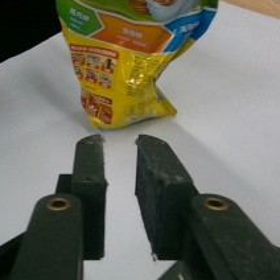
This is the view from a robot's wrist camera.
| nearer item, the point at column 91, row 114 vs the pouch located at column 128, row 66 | The pouch located at column 128, row 66 |
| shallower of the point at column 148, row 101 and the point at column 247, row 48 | The point at column 148, row 101 |
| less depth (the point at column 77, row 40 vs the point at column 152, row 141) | The point at column 152, row 141 |
